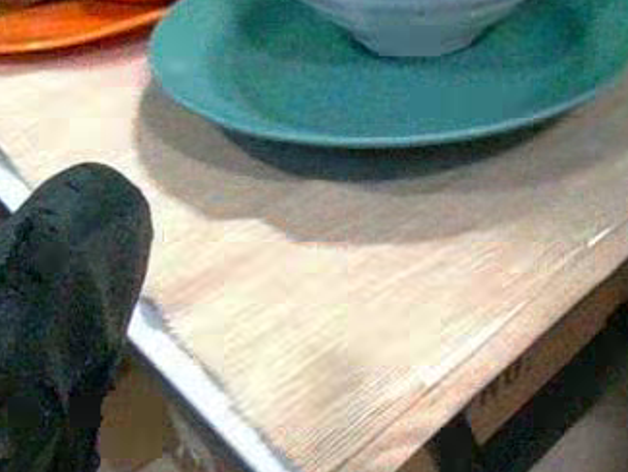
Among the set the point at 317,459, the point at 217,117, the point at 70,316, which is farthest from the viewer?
the point at 217,117

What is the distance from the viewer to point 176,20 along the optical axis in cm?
37.3

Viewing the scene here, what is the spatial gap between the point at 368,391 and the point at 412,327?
0.086 ft

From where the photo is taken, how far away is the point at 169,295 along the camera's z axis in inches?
10.43

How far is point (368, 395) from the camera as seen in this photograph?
22.3 cm

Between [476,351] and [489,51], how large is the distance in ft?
0.560

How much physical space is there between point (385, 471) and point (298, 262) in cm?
8.2

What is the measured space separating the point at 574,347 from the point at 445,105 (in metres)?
0.120

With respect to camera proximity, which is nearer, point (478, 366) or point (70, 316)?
point (70, 316)

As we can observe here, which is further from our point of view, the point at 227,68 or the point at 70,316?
the point at 227,68

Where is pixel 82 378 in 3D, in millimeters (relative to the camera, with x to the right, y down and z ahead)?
(-23, 14, 82)

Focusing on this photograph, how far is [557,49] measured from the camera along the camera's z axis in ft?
1.107

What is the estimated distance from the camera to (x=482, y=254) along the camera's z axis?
258 millimetres

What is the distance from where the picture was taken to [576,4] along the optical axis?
35.4cm

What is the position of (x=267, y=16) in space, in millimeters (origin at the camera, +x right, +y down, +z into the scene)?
(-24, -113, 395)

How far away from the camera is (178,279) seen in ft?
0.886

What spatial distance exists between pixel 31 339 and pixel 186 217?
0.226m

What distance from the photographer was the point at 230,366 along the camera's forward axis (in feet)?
0.781

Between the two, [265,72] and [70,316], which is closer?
[70,316]

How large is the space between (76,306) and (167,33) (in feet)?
1.005

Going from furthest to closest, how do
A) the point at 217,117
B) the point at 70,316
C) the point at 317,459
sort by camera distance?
the point at 217,117
the point at 317,459
the point at 70,316

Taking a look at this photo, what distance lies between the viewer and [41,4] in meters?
0.472

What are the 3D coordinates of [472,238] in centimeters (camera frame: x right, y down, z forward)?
(5.4, 0.1, 26.4)
